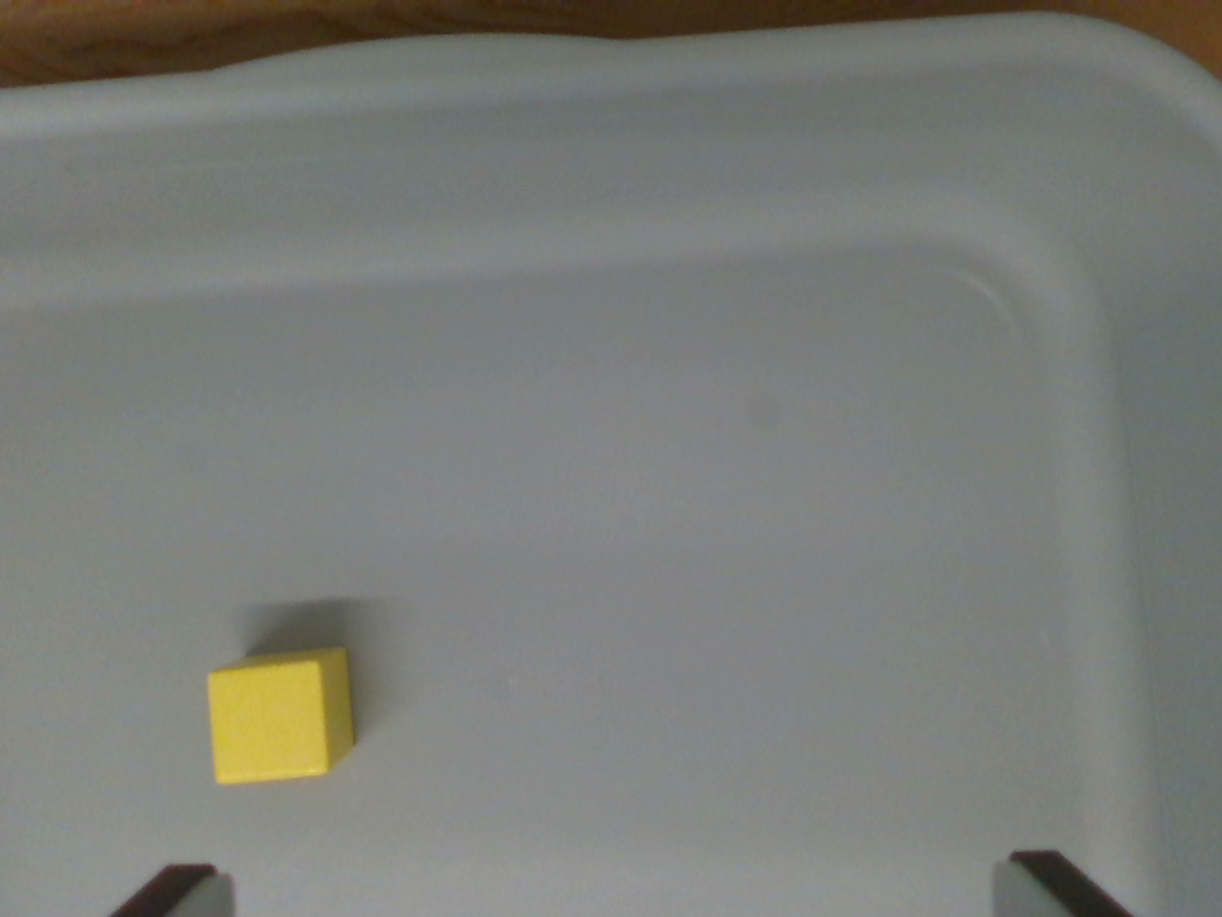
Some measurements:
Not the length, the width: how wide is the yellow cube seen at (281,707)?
I'd estimate 56 millimeters.
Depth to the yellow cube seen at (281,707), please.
Approximately 451 millimeters.
